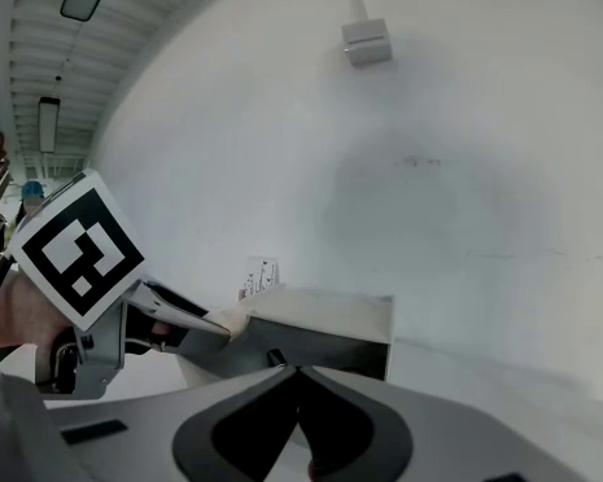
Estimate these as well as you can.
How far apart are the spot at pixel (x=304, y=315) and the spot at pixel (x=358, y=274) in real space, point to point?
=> 13.2 centimeters
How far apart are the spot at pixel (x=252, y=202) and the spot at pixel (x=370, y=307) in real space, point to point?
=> 33.7 centimeters
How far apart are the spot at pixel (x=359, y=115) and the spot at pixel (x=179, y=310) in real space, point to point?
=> 40.1 centimeters
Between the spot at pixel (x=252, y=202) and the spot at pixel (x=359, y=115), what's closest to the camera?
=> the spot at pixel (x=359, y=115)
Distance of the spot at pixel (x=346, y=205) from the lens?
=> 35.0 centimeters
